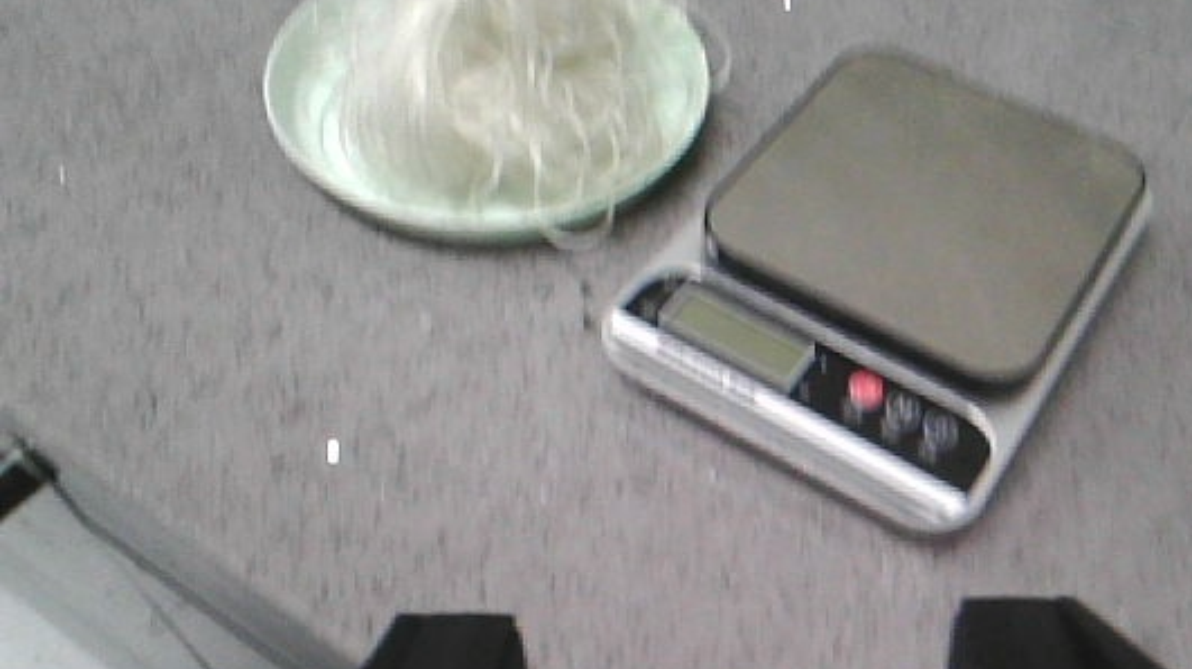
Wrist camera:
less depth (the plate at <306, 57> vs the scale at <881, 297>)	scale
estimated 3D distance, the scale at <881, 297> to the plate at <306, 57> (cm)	27.2
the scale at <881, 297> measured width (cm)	14.2
